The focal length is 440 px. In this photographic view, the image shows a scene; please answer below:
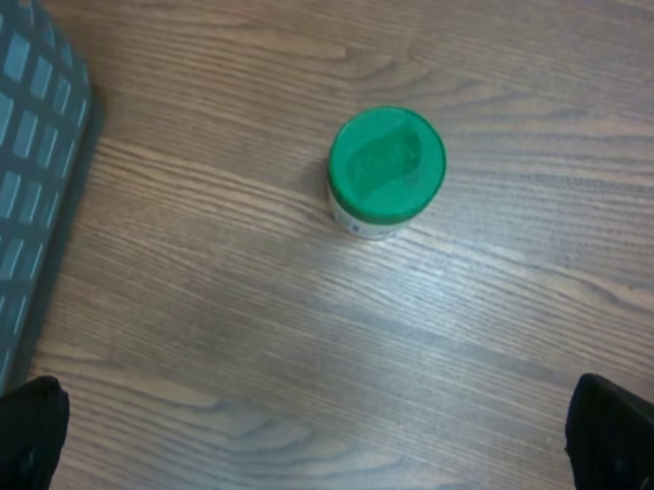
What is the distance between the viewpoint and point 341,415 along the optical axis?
1.024ft

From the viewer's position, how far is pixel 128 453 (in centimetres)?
31.1

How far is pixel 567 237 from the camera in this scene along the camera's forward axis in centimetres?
32.6

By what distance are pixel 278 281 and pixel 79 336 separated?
15.7 cm

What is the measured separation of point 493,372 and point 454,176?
0.143 m

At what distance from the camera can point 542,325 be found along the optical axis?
0.318 metres

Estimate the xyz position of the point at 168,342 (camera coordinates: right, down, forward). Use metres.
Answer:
(-0.118, 0.072, 0.320)

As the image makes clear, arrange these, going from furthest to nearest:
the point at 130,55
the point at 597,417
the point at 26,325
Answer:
the point at 130,55
the point at 26,325
the point at 597,417

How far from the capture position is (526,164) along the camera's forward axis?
1.093 ft

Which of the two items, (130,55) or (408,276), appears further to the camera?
(130,55)

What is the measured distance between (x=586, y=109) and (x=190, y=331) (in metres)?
0.337

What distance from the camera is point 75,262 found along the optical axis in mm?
329

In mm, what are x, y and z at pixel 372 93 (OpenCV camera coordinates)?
(34, -117, 342)

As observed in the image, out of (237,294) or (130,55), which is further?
(130,55)

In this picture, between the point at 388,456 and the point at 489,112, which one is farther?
the point at 489,112

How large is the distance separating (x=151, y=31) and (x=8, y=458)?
1.183ft

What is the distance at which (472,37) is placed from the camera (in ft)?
1.138

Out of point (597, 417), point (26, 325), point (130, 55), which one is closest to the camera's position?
point (597, 417)

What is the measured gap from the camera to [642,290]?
32.0cm

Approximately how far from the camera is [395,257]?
325 mm

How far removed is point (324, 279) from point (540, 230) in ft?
0.522

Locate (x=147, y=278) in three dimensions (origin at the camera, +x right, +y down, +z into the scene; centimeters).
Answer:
(-13.5, 2.5, 32.6)
